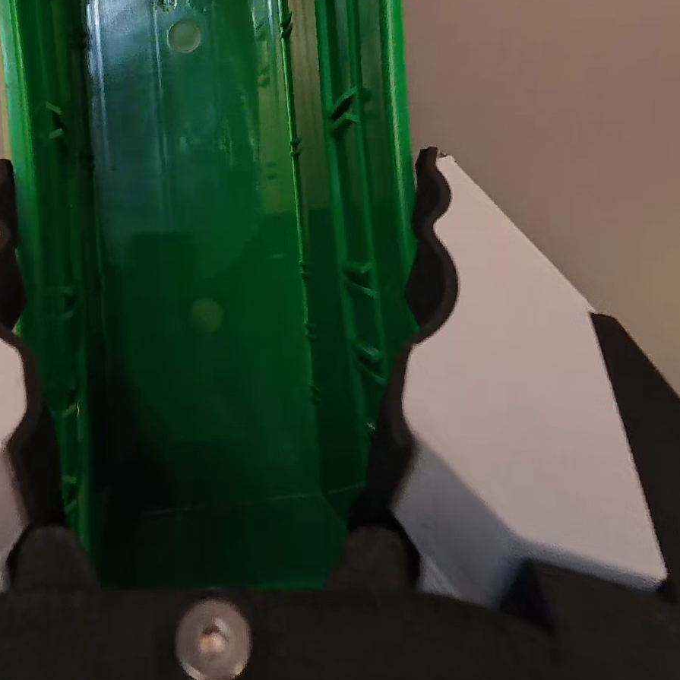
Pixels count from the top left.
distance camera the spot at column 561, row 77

31 cm

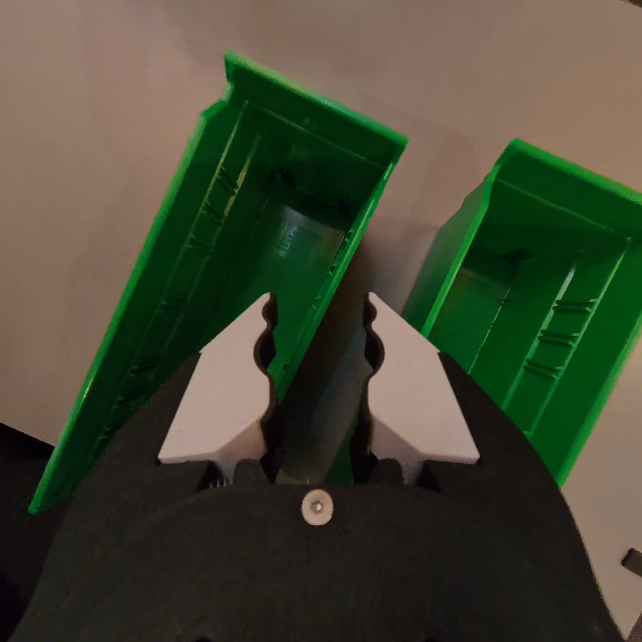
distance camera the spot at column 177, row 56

24 cm

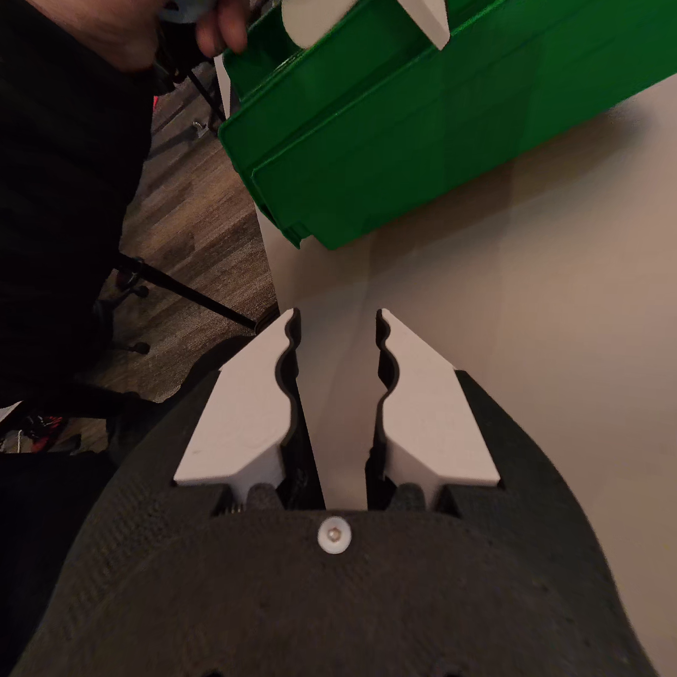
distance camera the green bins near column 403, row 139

18 cm

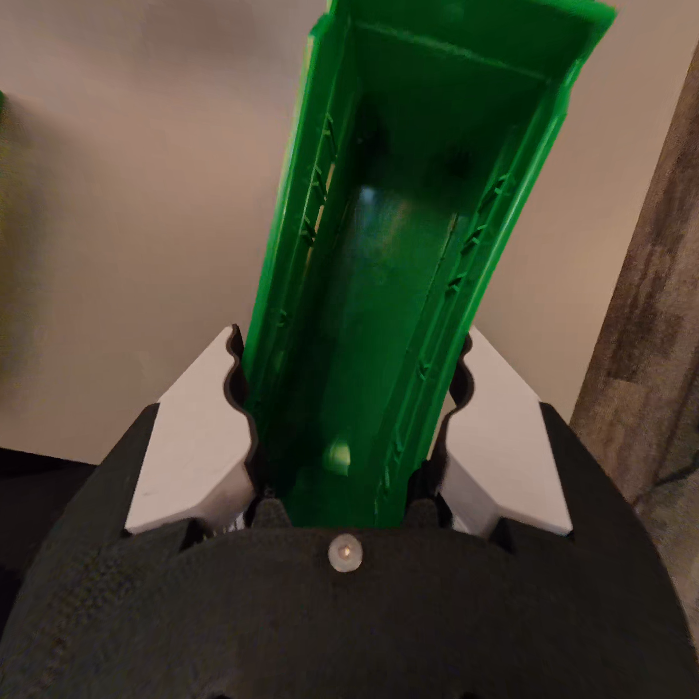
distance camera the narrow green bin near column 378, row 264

22 cm

